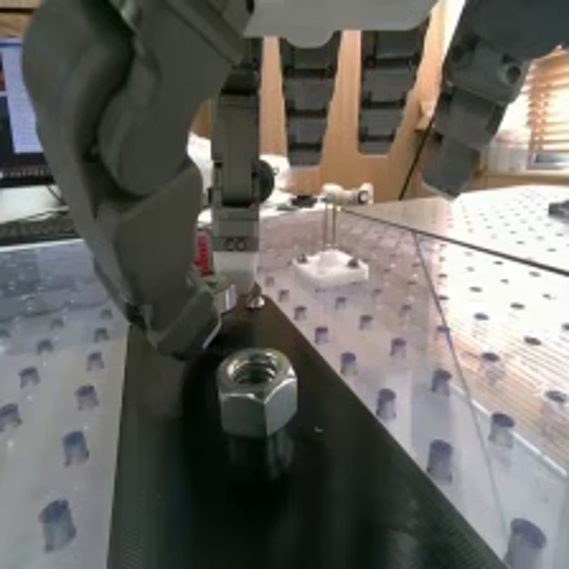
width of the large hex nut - 1.8 cm
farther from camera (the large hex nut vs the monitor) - The monitor
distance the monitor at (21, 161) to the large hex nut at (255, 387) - 106.5 cm
